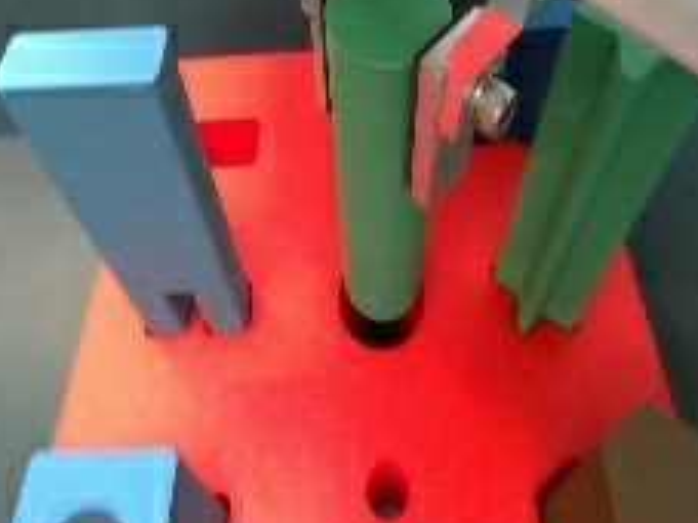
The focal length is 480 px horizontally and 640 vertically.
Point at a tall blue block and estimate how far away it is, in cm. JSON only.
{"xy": [106, 115], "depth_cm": 11.8}
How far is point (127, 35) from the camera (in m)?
0.119
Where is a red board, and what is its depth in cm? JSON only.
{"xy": [290, 419], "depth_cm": 17.8}
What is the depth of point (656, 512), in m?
0.116
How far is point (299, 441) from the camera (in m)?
0.174
